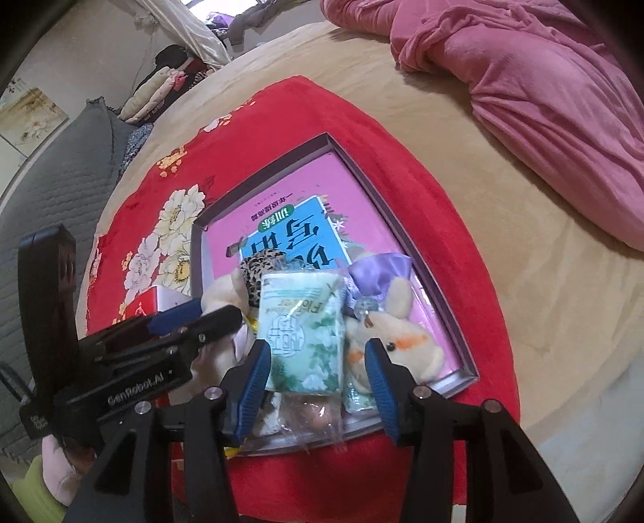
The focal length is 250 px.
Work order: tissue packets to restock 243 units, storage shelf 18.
Compare the depth of the pale green tissue packet near (302, 334) and the surface at (111, 278); which is closer to the camera? Reply in plain English.
Answer: Between the surface at (111, 278) and the pale green tissue packet near (302, 334), the nearer to the camera turns out to be the pale green tissue packet near (302, 334).
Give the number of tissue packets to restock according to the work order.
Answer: The work order lists 243 units of tissue packets to restock.
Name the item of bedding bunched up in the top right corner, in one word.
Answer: Blanket
Please report the distance between the lens and the purple satin bow near (381, 273). Report lengths in mm. Reply in plain English.
Answer: The camera is separated from the purple satin bow near (381, 273) by 156 millimetres.
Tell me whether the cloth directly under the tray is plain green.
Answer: No, the cloth under the tray is red with a floral pattern.
So how far away from us is the surface at (286, 79) in this picture in mm? Reply in plain English.
Answer: The camera is separated from the surface at (286, 79) by 451 millimetres.
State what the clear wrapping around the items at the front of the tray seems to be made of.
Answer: Clear plastic film
